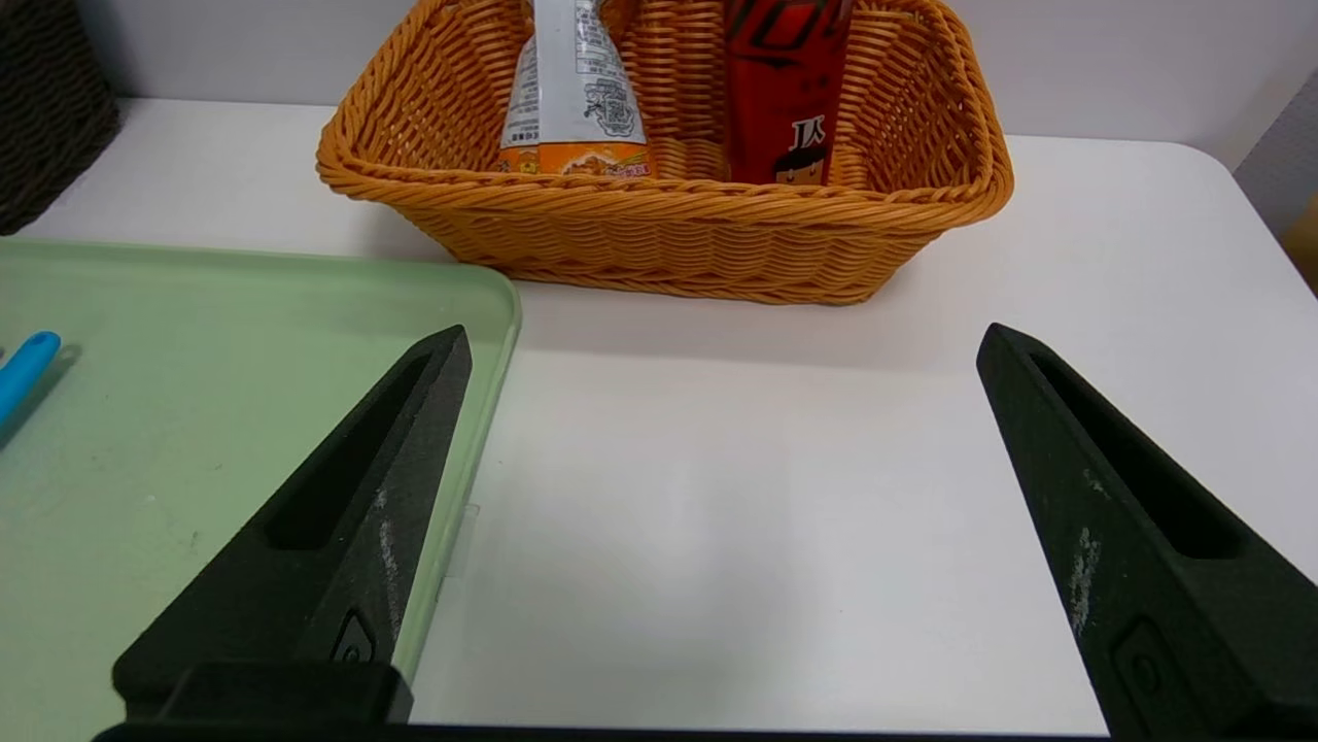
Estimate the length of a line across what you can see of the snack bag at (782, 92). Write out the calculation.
Physical size ≈ 5.1 cm
Endpoints: (728, 92), (840, 92)
Size in pixels = 840 − 728 = 112 px
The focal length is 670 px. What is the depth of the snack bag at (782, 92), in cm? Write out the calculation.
Depth = focal length × physical size ÷ size in pixels = 670 × 5.1 ÷ 112 = 30.5 cm
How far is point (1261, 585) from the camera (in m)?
0.071
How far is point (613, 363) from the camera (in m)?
0.324
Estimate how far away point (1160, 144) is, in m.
0.426
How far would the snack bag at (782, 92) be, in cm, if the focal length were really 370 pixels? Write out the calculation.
Depth = focal length × physical size ÷ size in pixels = 370 × 5.1 ÷ 112 = 16.8 cm
